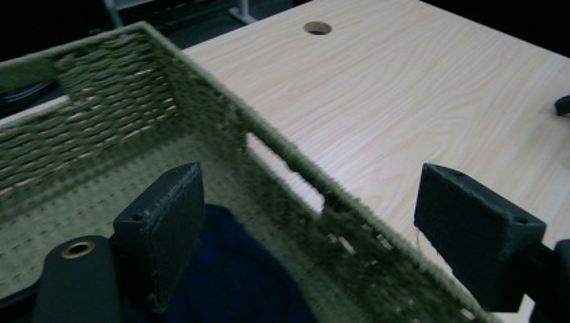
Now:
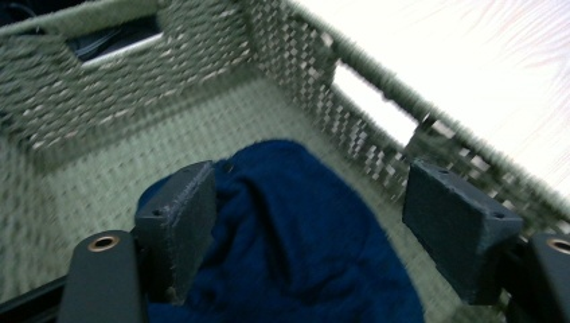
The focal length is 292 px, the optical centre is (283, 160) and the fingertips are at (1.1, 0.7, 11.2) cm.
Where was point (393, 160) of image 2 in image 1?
[312, 229]
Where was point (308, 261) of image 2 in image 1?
out of view
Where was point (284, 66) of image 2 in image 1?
[205, 125]
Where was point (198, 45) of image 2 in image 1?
[113, 105]
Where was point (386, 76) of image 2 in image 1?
[287, 147]
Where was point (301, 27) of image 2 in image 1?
[209, 92]
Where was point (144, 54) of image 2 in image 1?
[46, 119]
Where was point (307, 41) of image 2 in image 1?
[217, 105]
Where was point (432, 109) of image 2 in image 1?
[332, 185]
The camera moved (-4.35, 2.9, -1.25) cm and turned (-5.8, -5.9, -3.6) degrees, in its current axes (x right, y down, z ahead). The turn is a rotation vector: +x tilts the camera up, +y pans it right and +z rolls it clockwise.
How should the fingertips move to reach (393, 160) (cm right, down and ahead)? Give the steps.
Same point in image 1: (312, 229)
Lens distortion: small
With the camera's turn undone = (312, 229) rotated by (5.8, 5.9, 3.6) degrees = (338, 202)
Parallax in x = 338 - 393 = -55 px
Pixels from centre = 338 - 283 = 55 px
Depth = (focal length * move right - pixels from centre * move ahead) / parallax = (292 * (-4.35) - 55 * (-1.25)) / (-55) = (-1270.2 - (-68.75)) / (-55) = -1201.45 / (-55) = 21.8 cm
Right of the camera = (x - centre x) * depth / focal length = (393 - 283) * 21.8 / 292 = 8.2 cm
Down from the camera = (y - centre y) * depth / focal length = (160 - 160) * 21.8 / 292 = 0.0 cm
Offset = (right, down, depth) - fingertips = (8.2, 0.0, 21.8) - (1.1, 0.7, 11.2) = (7.1, -0.7, 10.6) cm
If I closed now, would that point be between the fingertips? no
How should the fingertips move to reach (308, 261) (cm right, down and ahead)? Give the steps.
Same point in image 1: out of view, so can't triangulate
Depth: about 18.1 cm
Right of the camera = (x - centre x) * depth / focal length = (308 - 283) * 18.1 / 292 = 1.5 cm
Down from the camera = (y - centre y) * depth / focal length = (261 - 160) * 18.1 / 292 = 6.3 cm
Offset = (right, down, depth) - fingertips = (1.5, 6.3, 18.1) - (1.1, 0.7, 11.2) = (0.4, 5.6, 6.9) cm
If I closed now, would that point be between the fingertips? no
